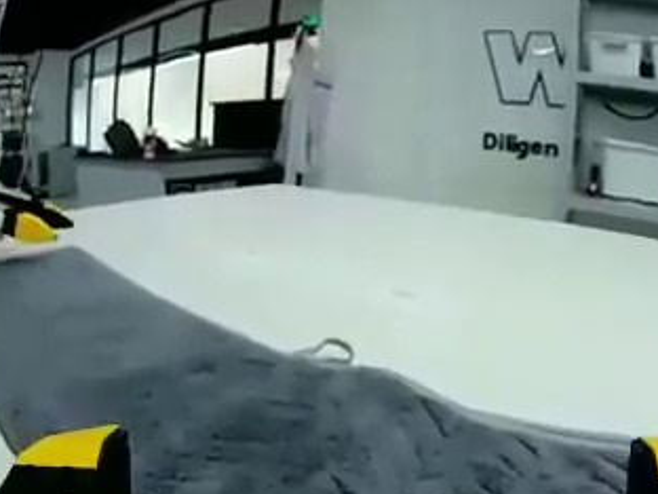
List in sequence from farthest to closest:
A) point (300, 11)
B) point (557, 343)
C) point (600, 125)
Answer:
1. point (300, 11)
2. point (600, 125)
3. point (557, 343)

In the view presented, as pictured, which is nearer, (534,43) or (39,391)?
(39,391)

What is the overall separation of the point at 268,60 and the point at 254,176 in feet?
5.917

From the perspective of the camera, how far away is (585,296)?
41.1cm

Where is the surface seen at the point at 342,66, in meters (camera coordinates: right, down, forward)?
(0.076, -1.192, 2.796)

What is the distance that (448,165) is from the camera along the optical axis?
104.82 inches

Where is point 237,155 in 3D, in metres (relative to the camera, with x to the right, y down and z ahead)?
(-0.583, -0.574, 2.746)

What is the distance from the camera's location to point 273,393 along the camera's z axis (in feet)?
0.750

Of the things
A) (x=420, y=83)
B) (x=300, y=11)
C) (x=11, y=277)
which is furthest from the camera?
(x=300, y=11)

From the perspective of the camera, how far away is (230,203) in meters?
0.925

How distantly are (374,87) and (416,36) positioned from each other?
16.89 inches

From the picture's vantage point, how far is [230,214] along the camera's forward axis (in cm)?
80.2

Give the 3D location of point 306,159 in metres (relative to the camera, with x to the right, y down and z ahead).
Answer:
(-0.146, -0.563, 2.851)

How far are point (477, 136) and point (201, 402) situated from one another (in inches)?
102.62

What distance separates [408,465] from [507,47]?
8.817 feet

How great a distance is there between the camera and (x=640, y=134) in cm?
196.4

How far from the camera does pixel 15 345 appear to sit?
0.836 ft

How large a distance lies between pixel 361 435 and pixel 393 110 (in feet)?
8.904

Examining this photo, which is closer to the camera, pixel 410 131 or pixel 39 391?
pixel 39 391

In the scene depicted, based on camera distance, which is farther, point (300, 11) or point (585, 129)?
point (300, 11)

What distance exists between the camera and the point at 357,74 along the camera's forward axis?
2.764 metres

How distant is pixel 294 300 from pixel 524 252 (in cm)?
36.8

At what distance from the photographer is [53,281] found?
1.224ft
